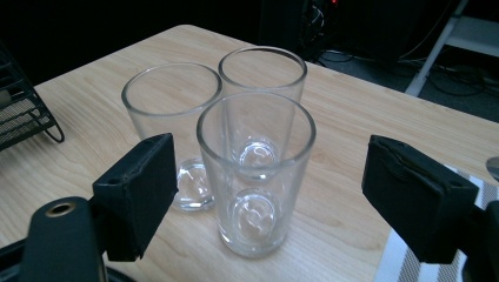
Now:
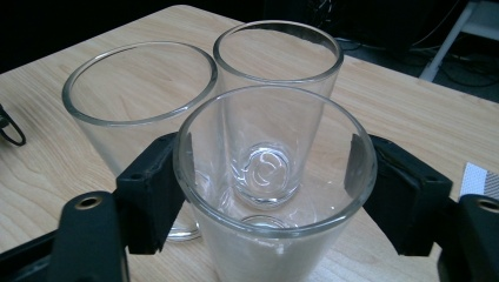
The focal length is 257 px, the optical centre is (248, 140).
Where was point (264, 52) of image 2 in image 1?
[254, 68]
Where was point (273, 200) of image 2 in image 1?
[262, 176]
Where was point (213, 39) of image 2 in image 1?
[216, 56]
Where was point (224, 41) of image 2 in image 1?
[226, 60]
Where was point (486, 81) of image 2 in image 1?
[471, 91]
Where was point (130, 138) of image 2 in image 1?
[167, 124]
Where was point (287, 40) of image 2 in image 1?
[271, 60]
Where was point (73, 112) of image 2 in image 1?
[129, 106]
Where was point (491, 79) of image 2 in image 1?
[475, 88]
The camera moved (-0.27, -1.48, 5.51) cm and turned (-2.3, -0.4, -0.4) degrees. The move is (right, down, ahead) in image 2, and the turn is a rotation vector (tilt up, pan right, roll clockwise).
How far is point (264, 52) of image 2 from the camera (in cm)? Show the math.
Same point in image 1: (254, 68)
Lens distortion: small
Without the rotation = (254, 68) rotated by (2.3, 0.4, 0.4) degrees = (256, 57)
Parallax in x = 256 - 264 = -8 px, too small to triangulate
Estimated depth ≈ 15.3 cm
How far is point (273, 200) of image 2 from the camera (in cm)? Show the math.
Same point in image 1: (262, 176)
Lens distortion: small
Without the rotation = (262, 176) rotated by (2.3, 0.4, 0.4) degrees = (264, 166)
Parallax in y = 166 - 200 = -34 px
Pixels from centre = 166 - 140 = 26 px
Depth = (focal length · move down - pixels from centre · move ahead) / parallax = (257 · (-1.48) - 26 · 5.51) / (-34) = (-380.36 - 143.26) / (-34) = -523.62 / (-34) = 15.4 cm
